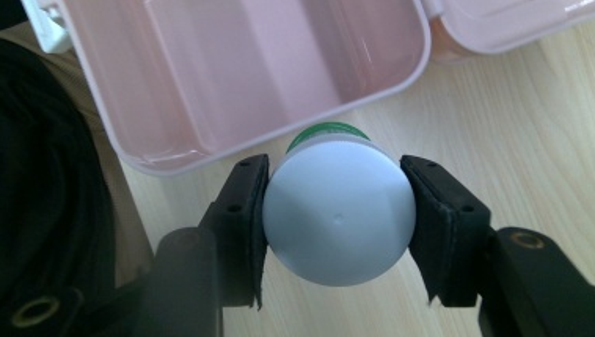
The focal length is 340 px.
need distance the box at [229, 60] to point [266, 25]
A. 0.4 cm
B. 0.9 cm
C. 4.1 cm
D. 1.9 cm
C
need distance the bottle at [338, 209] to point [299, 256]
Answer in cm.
1.6 cm
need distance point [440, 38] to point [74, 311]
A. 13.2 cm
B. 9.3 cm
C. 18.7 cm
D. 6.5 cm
C
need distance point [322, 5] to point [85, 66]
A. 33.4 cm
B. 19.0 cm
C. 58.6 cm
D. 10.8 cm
B
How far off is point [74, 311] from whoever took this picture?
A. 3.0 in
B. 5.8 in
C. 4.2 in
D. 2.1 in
D
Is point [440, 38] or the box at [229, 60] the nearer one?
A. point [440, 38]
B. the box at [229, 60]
A
